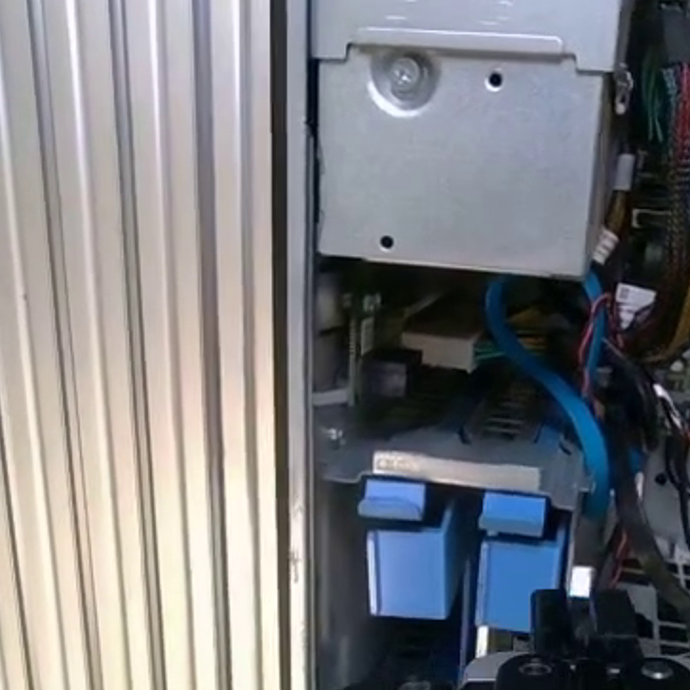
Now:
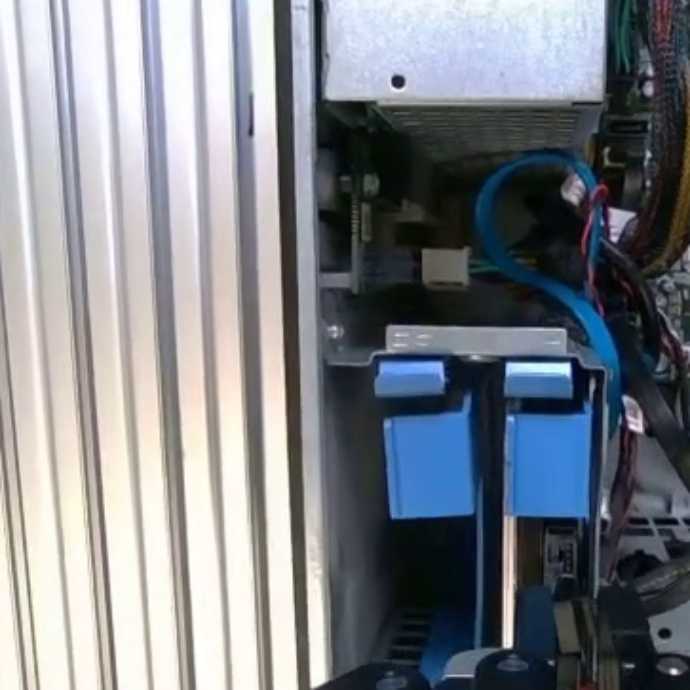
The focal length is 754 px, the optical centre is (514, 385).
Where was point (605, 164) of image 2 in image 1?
[633, 225]
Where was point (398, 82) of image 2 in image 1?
[386, 243]
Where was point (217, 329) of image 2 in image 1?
[256, 343]
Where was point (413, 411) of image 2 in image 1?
[395, 527]
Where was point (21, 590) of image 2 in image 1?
[81, 554]
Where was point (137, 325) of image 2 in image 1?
[184, 333]
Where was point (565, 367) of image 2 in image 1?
[538, 504]
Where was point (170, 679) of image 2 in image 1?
[206, 645]
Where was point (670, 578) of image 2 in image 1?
hidden
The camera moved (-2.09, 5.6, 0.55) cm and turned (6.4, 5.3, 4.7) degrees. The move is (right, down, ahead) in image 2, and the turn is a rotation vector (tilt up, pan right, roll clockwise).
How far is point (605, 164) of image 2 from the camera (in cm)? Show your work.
Same point in image 1: (633, 225)
Lens distortion: small
Without the rotation = (633, 225) rotated by (-6.4, -5.3, -4.7) degrees = (551, 306)
Shift in y = 306 - 164 = 142 px
Pixels from centre = 306 - 385 = -79 px
Depth = (focal length * move down - pixels from centre * move ahead) / shift = (754 * 5.6 - (-79) * 0.55) / 142 = (4222.4 - (-43.45)) / 142 = 4265.85 / 142 = 30.0 cm
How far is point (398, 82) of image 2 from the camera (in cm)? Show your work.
Same point in image 1: (386, 243)
Lens distortion: small
Without the rotation = (386, 243) rotated by (-6.4, -5.3, -4.7) degrees = (307, 341)
Shift in y = 341 - 82 = 259 px
Pixels from centre = 341 - 385 = -44 px
Depth = (focal length * move down - pixels from centre * move ahead) / shift = (754 * 5.6 - (-44) * 0.55) / 259 = (4222.4 - (-24.2)) / 259 = 4246.6 / 259 = 16.4 cm
